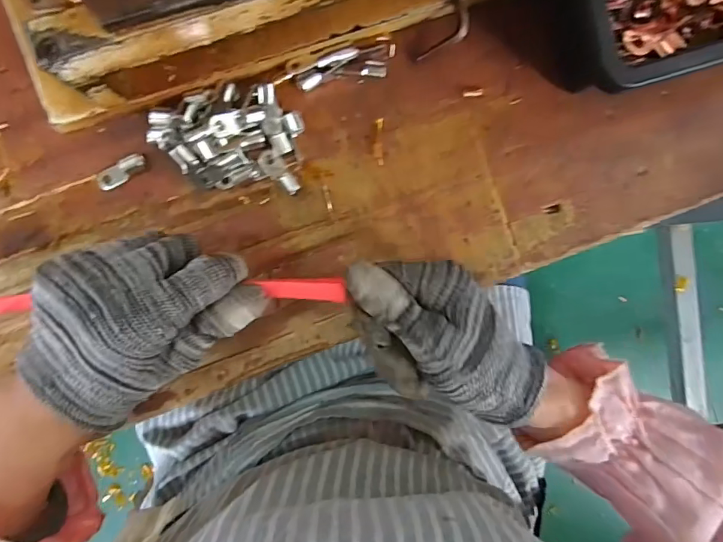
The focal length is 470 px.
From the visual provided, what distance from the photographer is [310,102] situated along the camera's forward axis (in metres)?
0.299

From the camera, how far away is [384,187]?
1.013 ft

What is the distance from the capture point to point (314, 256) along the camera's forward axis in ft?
1.009

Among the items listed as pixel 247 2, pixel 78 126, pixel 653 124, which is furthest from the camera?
pixel 653 124

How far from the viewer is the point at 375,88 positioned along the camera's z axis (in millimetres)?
302

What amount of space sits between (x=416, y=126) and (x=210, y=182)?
0.138 metres

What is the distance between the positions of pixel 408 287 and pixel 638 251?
1.052 m

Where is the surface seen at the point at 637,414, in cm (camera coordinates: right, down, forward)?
(15.3, 8.0, 26.5)

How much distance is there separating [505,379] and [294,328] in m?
0.138

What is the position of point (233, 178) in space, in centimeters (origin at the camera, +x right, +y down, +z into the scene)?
(-8.2, -5.8, 29.4)

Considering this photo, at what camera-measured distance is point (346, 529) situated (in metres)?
0.191

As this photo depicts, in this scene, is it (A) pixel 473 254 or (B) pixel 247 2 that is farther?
(A) pixel 473 254

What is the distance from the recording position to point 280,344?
30.7 cm

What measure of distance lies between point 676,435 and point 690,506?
0.117 ft

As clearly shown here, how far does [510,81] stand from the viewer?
31.0 centimetres

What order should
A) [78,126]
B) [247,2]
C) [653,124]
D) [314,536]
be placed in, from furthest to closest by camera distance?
[653,124], [78,126], [247,2], [314,536]

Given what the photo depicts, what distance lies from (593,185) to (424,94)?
5.12 inches

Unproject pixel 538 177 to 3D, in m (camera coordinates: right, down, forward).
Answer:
(0.118, -0.062, 0.321)

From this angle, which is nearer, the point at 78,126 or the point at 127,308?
the point at 127,308

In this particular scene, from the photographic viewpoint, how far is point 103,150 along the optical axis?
28.9 centimetres

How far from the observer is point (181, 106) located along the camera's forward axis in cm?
28.2

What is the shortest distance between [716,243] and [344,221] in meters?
1.256
